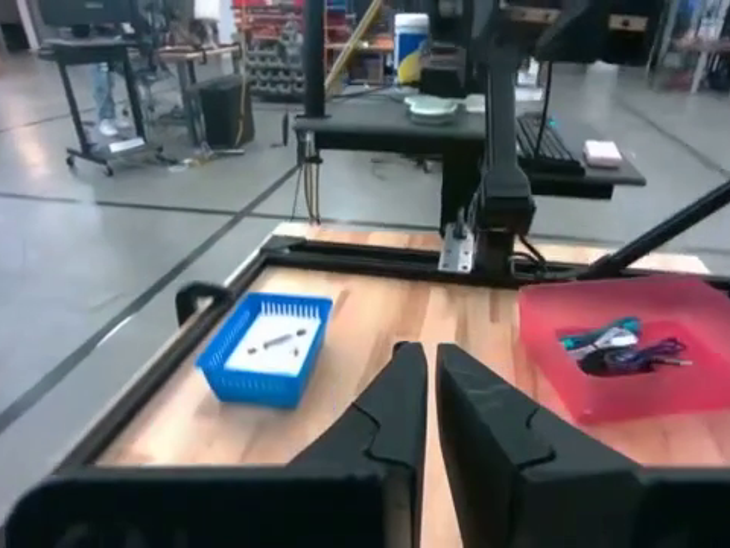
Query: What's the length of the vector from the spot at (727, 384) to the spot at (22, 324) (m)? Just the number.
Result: 2.64
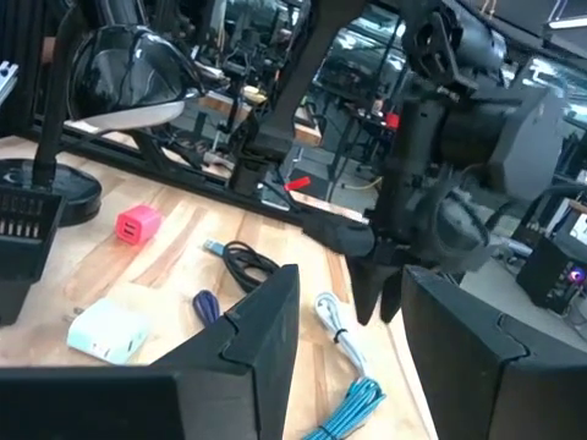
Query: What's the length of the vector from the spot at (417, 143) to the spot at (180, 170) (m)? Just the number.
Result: 0.46
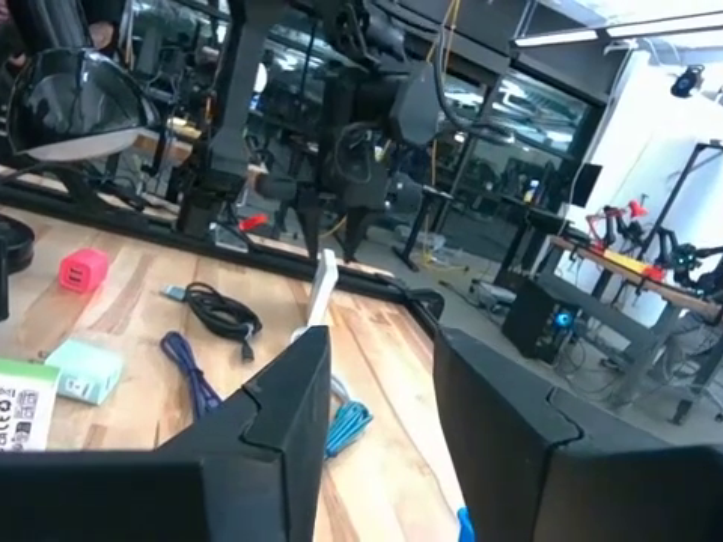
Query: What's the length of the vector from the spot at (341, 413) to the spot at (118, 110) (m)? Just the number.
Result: 0.32
